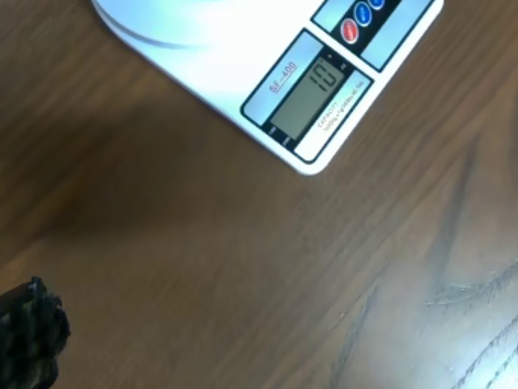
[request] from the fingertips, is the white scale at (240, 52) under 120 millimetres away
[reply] Nope
